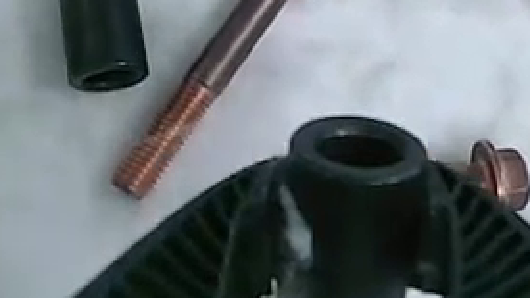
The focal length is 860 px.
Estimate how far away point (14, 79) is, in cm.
20.2
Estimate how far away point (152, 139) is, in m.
0.197
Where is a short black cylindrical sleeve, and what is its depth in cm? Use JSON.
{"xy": [350, 291], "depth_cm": 11.9}
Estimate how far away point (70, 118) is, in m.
0.201
